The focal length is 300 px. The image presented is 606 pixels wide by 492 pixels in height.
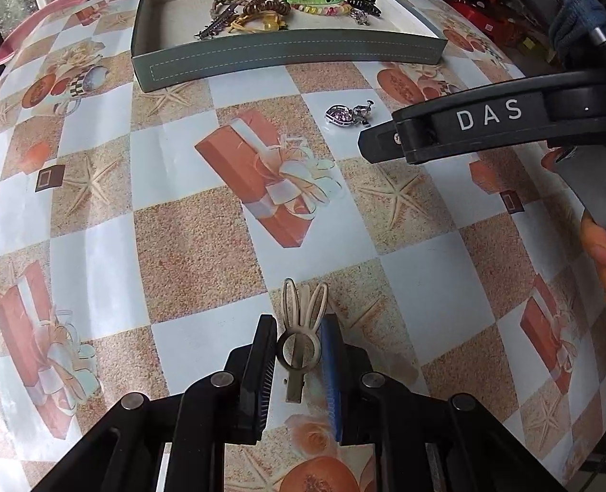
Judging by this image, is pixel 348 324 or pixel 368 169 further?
pixel 368 169

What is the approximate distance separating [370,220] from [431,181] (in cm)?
6.0

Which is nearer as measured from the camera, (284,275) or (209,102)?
(284,275)

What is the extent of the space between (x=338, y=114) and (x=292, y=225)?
0.296ft

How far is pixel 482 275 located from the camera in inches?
6.51

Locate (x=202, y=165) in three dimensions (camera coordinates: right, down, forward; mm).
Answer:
(-61, -49, 166)

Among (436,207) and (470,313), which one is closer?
(470,313)

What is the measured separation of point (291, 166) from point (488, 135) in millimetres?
117

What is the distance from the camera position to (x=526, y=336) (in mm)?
154

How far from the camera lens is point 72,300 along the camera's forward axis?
4.91 inches

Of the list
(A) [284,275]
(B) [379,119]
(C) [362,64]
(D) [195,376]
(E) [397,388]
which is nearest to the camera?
(E) [397,388]

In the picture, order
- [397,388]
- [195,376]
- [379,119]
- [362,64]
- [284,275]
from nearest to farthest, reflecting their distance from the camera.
[397,388]
[195,376]
[284,275]
[379,119]
[362,64]

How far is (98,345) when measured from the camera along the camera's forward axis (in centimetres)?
12.0

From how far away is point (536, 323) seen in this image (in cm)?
15.9

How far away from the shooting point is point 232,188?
0.533 feet

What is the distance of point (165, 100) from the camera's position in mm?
183

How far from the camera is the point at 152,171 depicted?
0.16m

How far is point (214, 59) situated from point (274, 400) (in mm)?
226

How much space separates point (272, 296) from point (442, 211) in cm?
12.1

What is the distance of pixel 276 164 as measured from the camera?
17.2cm

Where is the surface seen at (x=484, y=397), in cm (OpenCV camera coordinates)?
(11.0, 9.1, 13.7)

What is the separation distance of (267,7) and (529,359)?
36.3 centimetres

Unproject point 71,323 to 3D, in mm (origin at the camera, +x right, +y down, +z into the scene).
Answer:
(-126, 42, 120)
